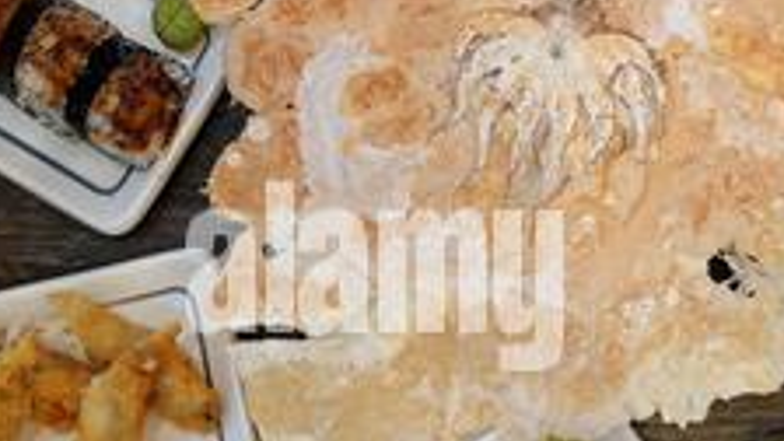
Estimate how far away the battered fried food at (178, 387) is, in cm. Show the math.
Edge pixels: (174, 329), (184, 429)
Real size ~ 3.9 cm
Apparent size = sqrt((184 - 174)**2 + (429 - 329)**2) = 100 px
Focal length ~ 1630 px
Distance = focal length * real size / apparent size = 1630 * 3.9 / 100 = 63.6 cm
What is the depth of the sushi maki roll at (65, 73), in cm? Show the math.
Edge pixels: (82, 5), (41, 117)
Real size ~ 4.6 cm
Apparent size = sqrt((82 - 41)**2 + (117 - 5)**2) = 119 px
Distance = focal length * real size / apparent size = 1630 * 4.6 / 119 = 63.0 cm
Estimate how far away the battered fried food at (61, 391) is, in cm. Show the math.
Edge pixels: (68, 354), (47, 428)
Real size ~ 3.0 cm
Apparent size = sqrt((68 - 47)**2 + (428 - 354)**2) = 77 px
Distance = focal length * real size / apparent size = 1630 * 3.0 / 77 = 63.5 cm
